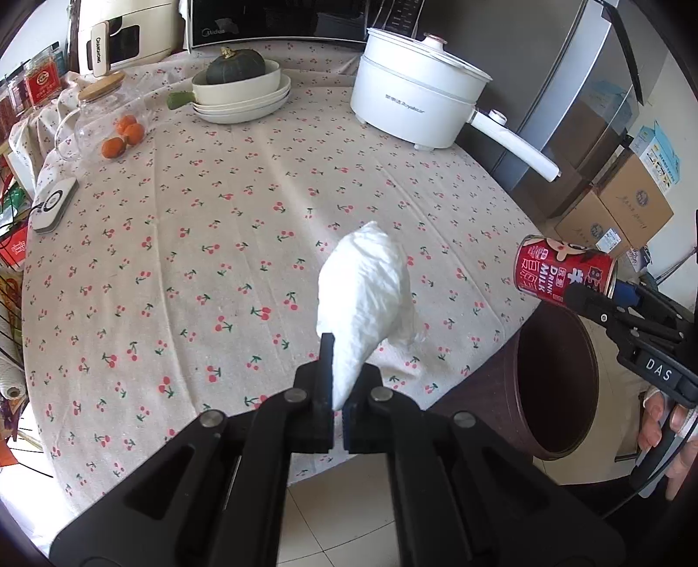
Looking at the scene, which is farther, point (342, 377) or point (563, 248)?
point (563, 248)

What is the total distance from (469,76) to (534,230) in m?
0.277

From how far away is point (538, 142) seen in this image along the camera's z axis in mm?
393

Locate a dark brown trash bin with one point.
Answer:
(554,380)

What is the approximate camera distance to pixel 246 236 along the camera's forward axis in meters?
0.257

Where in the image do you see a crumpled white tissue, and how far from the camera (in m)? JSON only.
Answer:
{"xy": [364, 297], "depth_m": 0.097}

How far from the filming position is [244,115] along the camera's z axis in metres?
0.333

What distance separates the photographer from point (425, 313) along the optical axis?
9.15 inches

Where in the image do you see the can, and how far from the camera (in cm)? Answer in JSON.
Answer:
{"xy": [563, 273], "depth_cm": 14.4}

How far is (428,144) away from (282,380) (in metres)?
0.417

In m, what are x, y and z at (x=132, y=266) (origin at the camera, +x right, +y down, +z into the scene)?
(-0.205, -0.008, 0.211)

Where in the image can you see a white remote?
(55,205)

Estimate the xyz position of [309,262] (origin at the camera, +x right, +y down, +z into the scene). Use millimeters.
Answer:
(-27, -11, 255)

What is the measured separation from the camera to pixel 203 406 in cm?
16.8

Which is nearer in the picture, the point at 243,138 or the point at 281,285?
the point at 281,285

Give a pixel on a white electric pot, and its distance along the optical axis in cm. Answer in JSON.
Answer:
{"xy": [415, 105], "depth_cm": 33.9}

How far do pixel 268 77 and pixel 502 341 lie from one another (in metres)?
0.465

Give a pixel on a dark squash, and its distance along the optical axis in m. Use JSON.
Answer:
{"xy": [236, 67], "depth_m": 0.295}

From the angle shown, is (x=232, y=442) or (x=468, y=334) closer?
(x=232, y=442)

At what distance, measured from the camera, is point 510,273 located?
29.2cm

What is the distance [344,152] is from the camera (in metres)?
0.353

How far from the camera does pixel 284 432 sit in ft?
0.211

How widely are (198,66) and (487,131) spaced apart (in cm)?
54.6
